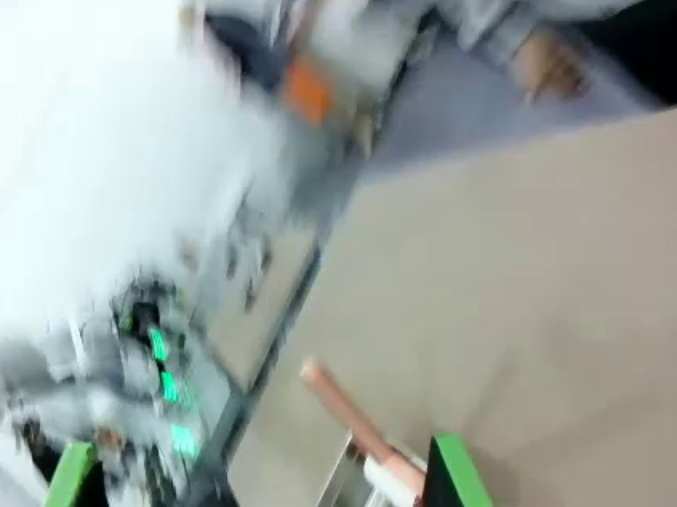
Input: Camera-to-point (368, 160) range? Reply in plain English.
Output: Approximately 396 centimetres.
Input: So how far away from us is point (527, 323) in this picture? Reply in plain English.
Output: Approximately 50 centimetres.
Input: How far away does point (93, 104) sit from the point where this was shot? Reply in plain English.
Output: Point (93, 104) sits about 407 centimetres away.
Input: How far from the camera would you say point (157, 240) is? Reply in plain English.
Output: 439 centimetres.
Input: Could you estimate how far point (319, 64) is from the camera? Reply in plain English.
Output: It's about 374 centimetres away.
Input: Point (378, 215) and point (93, 104): distance? Reply in plain English.
Output: About 382 centimetres, straight-line.
